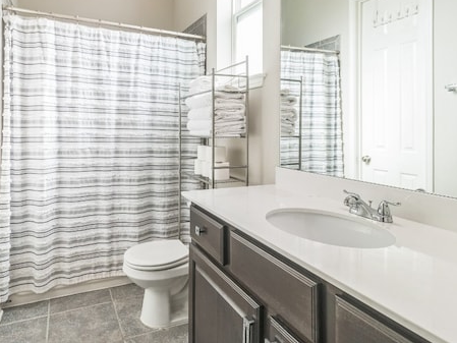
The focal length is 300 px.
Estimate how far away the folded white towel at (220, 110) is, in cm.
181.3
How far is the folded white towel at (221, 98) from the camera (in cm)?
181.2
